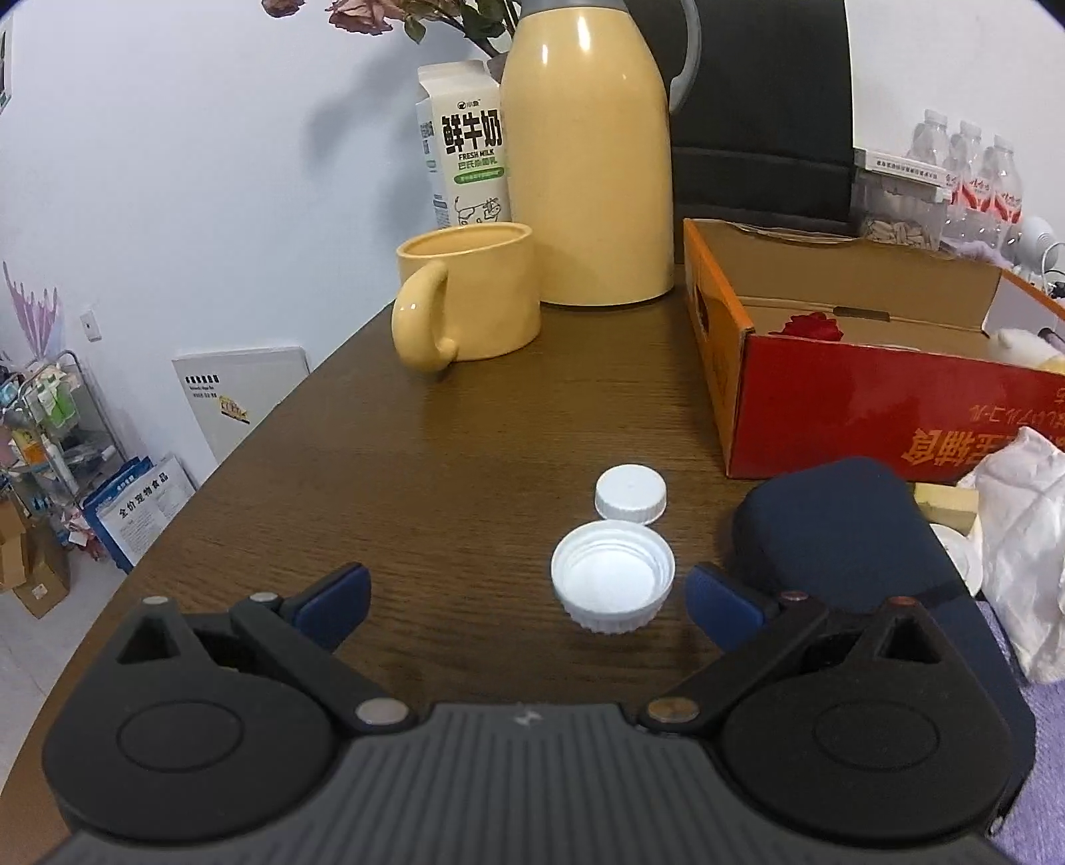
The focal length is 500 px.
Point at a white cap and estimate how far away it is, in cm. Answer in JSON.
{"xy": [630, 494], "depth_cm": 19.4}
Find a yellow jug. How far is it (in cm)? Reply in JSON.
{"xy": [586, 112], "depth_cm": 29.6}
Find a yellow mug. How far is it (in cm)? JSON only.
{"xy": [467, 301], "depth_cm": 30.1}
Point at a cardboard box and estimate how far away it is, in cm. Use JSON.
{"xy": [797, 404], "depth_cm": 17.6}
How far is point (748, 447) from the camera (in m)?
0.194
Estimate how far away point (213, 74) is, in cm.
51.9
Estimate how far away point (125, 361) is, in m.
0.964
